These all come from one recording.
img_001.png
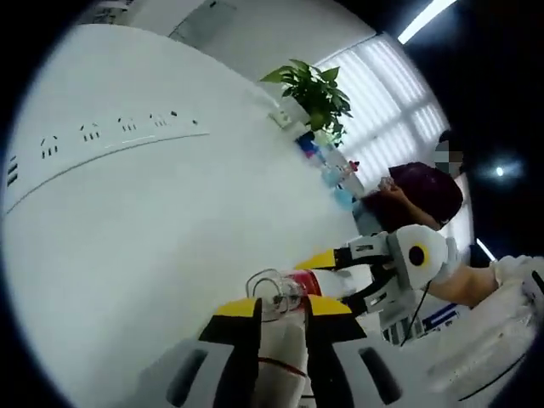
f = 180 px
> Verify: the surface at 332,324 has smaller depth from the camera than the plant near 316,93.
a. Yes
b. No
a.
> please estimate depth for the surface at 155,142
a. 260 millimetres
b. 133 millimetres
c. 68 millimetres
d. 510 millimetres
b.
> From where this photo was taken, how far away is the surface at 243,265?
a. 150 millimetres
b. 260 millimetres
a.
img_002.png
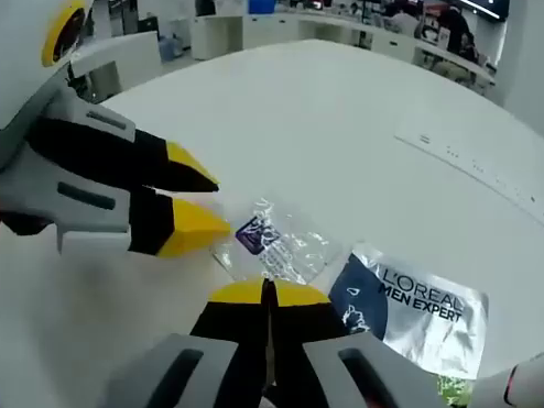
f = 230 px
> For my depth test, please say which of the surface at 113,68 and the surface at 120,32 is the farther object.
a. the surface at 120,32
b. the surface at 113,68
a.
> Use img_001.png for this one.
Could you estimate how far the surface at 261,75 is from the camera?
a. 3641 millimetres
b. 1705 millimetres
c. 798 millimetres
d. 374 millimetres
b.
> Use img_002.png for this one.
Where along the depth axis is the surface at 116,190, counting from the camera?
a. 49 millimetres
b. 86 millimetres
b.
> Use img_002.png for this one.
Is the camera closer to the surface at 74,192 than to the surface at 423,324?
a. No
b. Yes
b.
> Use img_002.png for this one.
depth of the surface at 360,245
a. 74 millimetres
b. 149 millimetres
b.
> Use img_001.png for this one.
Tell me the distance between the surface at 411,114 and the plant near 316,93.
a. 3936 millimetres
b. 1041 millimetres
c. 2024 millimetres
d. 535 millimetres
c.
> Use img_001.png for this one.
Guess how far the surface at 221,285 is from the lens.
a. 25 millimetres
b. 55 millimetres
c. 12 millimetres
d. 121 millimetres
d.
